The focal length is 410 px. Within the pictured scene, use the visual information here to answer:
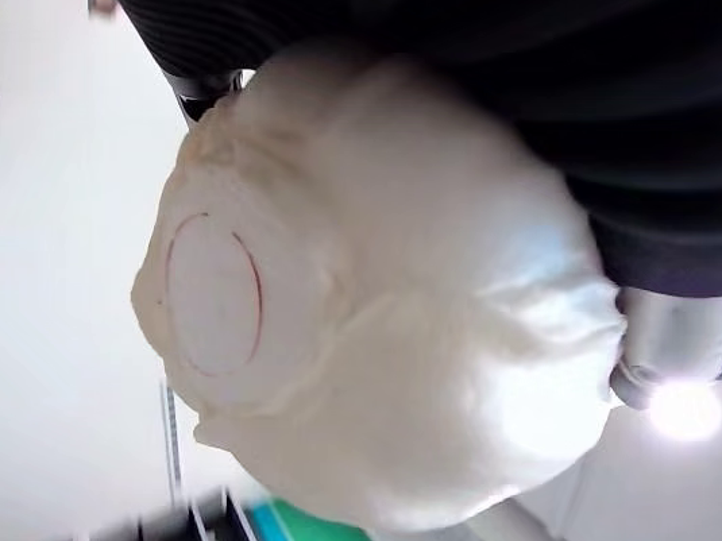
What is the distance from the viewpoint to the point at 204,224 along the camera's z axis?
0.237 ft

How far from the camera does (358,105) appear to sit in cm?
6.2

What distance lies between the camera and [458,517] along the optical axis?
7.2 centimetres

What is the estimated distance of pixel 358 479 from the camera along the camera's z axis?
0.067 metres

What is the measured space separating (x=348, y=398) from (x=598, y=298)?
0.044 m

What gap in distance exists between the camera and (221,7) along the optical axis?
0.231ft

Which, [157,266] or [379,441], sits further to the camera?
[157,266]

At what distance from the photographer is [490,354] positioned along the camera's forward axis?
6.1 cm

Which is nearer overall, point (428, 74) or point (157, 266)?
point (428, 74)

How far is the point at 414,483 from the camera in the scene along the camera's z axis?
66mm

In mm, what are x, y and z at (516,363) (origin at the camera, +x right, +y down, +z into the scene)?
(24, 15, 63)

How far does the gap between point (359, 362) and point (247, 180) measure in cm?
3.4

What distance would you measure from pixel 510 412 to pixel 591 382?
0.059 feet

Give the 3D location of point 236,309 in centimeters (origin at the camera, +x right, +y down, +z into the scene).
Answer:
(-2.2, 0.7, 7.0)

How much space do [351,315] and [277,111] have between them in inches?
1.36

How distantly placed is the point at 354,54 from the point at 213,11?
0.027 metres

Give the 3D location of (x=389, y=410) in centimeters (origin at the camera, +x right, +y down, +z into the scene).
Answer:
(0.4, 2.2, 6.1)

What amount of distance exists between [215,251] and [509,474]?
0.063 m

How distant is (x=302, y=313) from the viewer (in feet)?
0.205

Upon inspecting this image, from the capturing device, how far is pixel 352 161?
62mm
